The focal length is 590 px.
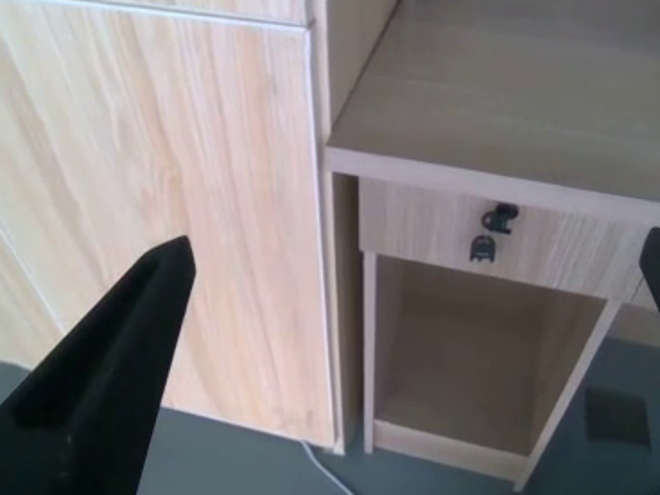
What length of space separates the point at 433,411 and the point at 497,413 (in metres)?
0.111

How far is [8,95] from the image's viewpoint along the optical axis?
0.629 metres

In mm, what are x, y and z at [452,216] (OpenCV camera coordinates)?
(122, -30, 576)

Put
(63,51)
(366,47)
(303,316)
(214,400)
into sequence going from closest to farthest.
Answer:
(63,51), (366,47), (303,316), (214,400)

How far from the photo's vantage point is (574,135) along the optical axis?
55.5 cm

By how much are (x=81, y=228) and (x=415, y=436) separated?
0.621 metres

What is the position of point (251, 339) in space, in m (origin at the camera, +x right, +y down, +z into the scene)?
(-0.110, 0.133, 0.828)

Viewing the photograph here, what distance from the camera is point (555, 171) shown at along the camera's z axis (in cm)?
51.9

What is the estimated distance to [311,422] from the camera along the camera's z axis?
958 millimetres

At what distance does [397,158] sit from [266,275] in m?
0.252

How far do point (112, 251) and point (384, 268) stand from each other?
1.170 feet

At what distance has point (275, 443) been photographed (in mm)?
1086

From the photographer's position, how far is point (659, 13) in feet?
2.325

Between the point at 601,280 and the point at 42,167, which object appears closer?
the point at 601,280

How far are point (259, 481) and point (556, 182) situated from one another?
0.790 metres

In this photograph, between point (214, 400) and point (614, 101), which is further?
point (214, 400)

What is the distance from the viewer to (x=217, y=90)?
1.784ft

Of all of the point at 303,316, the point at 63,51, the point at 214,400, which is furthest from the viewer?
the point at 214,400

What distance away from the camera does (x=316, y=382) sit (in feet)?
2.827

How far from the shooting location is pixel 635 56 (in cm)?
64.6

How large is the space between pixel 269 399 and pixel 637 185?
0.647 m

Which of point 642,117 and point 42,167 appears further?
point 42,167

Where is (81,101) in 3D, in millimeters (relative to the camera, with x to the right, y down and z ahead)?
(-248, -145, 604)
